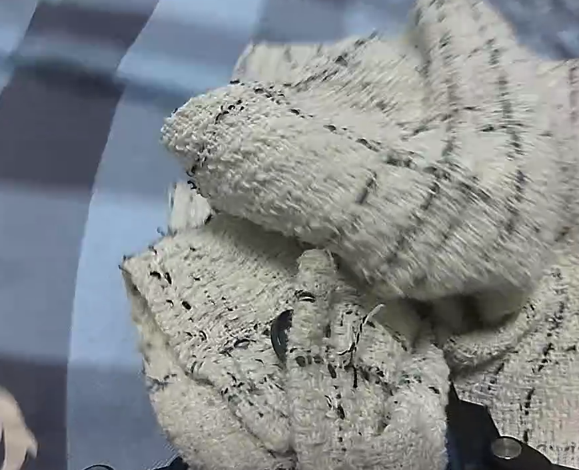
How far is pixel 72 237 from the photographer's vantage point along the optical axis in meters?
0.17

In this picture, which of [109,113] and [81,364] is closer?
[81,364]

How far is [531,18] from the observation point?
57.2cm

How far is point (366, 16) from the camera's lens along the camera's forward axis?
1.119 feet

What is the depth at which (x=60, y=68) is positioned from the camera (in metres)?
0.20

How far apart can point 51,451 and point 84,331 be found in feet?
0.17

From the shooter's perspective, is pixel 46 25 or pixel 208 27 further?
pixel 208 27

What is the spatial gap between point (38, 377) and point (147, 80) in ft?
0.55

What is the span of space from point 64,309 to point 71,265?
0.02m

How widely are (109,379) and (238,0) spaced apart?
10.96 inches

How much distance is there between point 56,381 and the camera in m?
0.14

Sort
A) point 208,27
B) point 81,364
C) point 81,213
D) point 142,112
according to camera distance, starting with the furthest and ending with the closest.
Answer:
1. point 208,27
2. point 142,112
3. point 81,213
4. point 81,364

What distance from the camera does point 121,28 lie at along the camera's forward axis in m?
0.23

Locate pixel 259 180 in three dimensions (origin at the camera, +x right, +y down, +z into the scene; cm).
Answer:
(-0.7, -1.3, 9.6)

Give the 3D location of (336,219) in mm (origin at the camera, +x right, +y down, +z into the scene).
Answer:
(11, -4, 93)

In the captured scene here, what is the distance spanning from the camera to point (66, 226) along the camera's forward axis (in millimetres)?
168

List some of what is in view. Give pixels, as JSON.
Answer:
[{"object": "folded cream knit garment", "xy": [422, 279]}, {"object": "dolphin logo", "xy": [15, 436]}]

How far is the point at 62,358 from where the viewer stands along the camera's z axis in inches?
5.69
